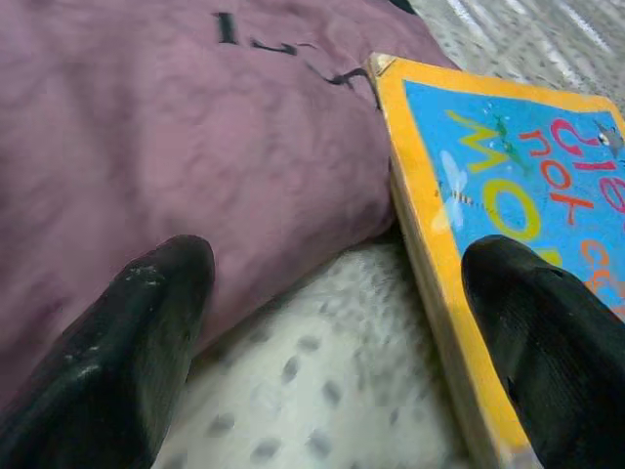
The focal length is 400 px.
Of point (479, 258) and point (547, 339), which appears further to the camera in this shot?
point (479, 258)

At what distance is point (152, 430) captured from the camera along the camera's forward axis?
68 mm

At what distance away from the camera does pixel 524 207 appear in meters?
0.18

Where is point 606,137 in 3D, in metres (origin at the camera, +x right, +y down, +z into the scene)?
(0.169, -0.057, 0.229)

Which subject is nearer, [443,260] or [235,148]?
[235,148]

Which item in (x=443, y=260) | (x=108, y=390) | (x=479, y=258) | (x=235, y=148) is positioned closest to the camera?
(x=108, y=390)

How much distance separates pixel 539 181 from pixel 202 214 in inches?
6.31

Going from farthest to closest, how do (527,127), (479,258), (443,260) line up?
(527,127) → (443,260) → (479,258)

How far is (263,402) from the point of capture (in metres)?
0.12

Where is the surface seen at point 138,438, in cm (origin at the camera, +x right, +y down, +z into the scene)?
(-2.8, 3.3, 6.4)

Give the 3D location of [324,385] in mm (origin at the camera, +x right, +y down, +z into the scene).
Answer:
(3, 49, 130)

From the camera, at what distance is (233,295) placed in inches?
4.31

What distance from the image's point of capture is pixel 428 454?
0.412ft

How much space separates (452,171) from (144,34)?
0.426ft

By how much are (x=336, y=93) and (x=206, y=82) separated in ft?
0.18

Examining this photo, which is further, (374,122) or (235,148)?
(374,122)

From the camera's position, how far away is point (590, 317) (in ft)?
0.21

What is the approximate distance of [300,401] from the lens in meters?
0.12

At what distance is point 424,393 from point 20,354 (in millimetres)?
117

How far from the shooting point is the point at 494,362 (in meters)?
0.09

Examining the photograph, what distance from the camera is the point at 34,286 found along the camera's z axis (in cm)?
8.6

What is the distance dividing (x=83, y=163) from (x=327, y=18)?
17.0 cm

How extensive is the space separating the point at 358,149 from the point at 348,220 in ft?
0.09
